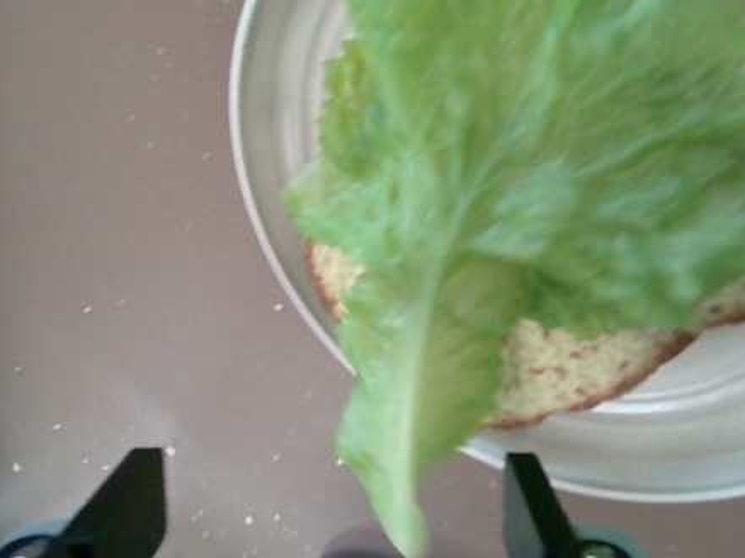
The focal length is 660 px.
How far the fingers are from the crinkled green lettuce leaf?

3.8 in

